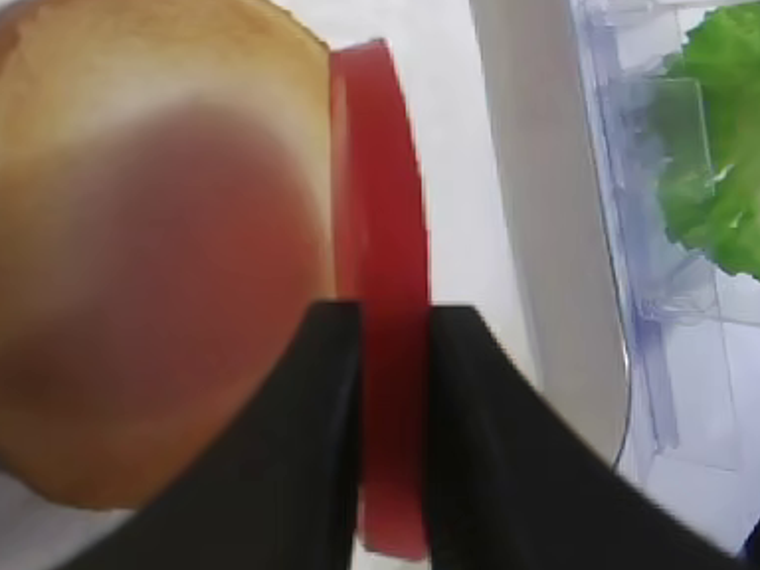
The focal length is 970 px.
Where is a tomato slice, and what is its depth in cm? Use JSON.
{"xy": [380, 218], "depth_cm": 10.8}
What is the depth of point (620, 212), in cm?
32.8
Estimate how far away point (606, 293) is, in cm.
27.4
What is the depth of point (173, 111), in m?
0.17
